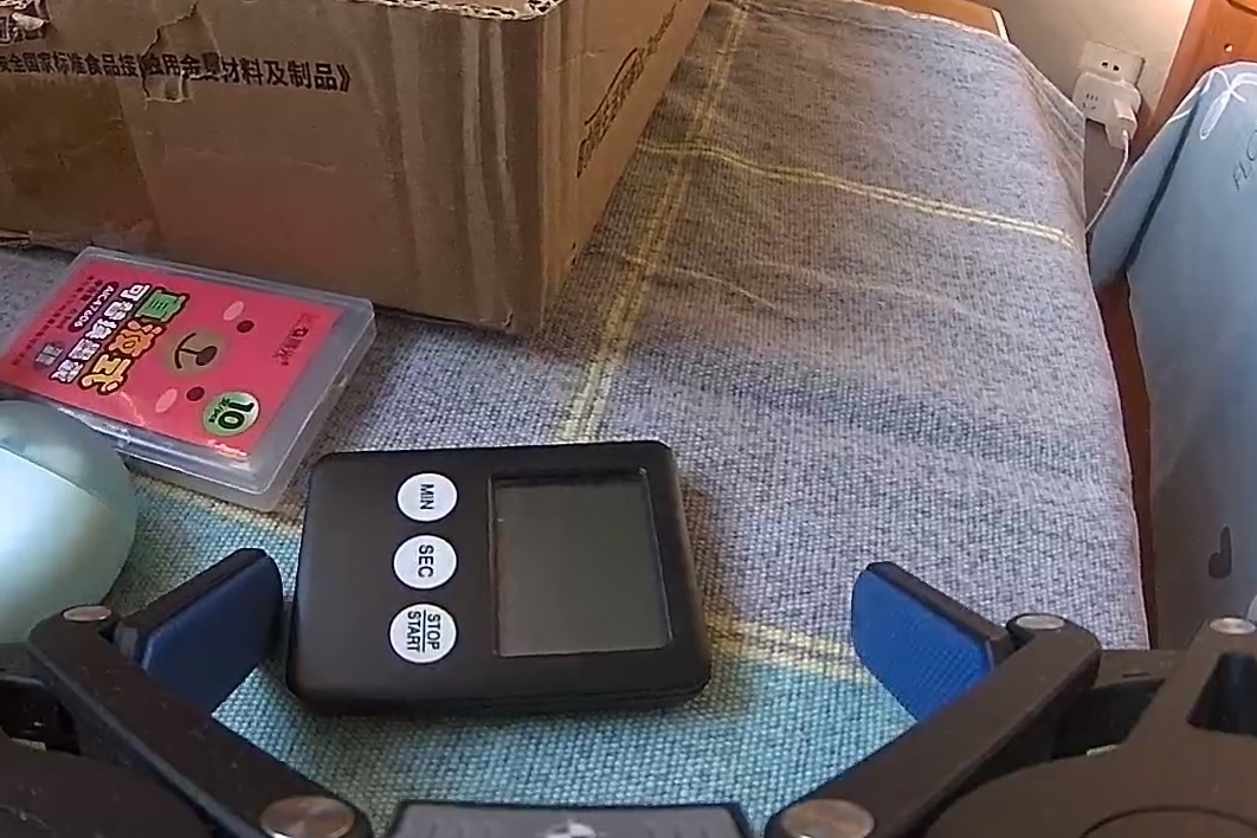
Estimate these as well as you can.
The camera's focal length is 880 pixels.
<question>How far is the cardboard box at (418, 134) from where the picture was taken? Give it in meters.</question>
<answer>roughly 0.159 meters</answer>
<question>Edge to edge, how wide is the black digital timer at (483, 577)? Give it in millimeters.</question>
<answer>roughly 68 millimeters</answer>
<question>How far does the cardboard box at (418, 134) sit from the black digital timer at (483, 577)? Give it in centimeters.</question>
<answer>roughly 8.1 centimeters</answer>
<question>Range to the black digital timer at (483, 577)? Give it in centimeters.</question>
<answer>roughly 14.6 centimeters</answer>
